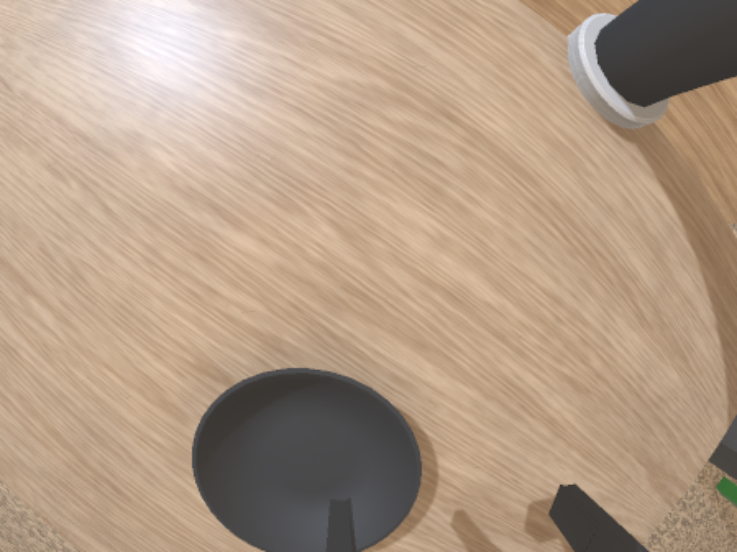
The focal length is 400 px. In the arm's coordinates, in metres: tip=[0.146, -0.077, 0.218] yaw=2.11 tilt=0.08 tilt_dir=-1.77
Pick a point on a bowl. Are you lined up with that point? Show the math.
Bowl: pixel (304, 460)
Going straight down, the gripper lands at: (407, 381)
Offset right in the picture: about -0.064 m
Offset up in the picture: about -0.061 m
Picture right, in the arm's axes = (cos(yaw), sin(yaw)) = (cos(2.11), sin(2.11)) = (-0.513, 0.858)
Picture up, in the arm's axes = (-sin(yaw), cos(yaw)) = (-0.858, -0.513)
Move = offset right * picture right + offset up * picture up = -0.064 * (-0.513, 0.858) + (-0.061) * (-0.858, -0.513) = (0.085, -0.024) m
New position = tip + move = (0.146, -0.077) + (0.085, -0.024) = (0.231, -0.101) m
Distance to move = sqrt(0.085^2 + (-0.024)^2) = 0.088 m
Lined up (within 0.02 m)? 0.088 >= 0.02, so no
